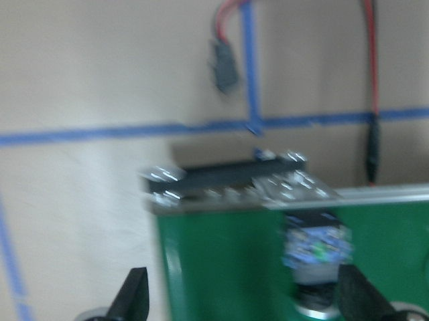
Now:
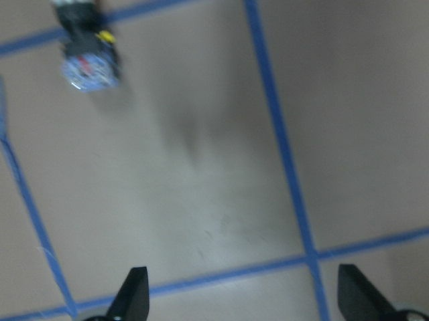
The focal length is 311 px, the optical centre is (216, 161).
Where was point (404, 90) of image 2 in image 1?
out of view
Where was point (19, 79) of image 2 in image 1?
out of view
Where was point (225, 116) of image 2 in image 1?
out of view
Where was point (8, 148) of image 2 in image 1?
out of view
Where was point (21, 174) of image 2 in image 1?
out of view
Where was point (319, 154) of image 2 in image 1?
out of view
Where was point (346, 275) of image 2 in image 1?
on the gripper
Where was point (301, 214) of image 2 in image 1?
out of view
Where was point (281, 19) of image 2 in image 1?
out of view
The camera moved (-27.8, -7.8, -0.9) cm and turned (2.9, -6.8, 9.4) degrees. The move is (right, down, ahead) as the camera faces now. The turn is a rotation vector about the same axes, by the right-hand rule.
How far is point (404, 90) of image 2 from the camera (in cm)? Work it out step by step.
In image 1: out of view, so can't triangulate
Depth ~ 25.8 cm
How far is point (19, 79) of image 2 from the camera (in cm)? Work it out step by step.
In image 1: out of view, so can't triangulate
Depth ~ 26.5 cm
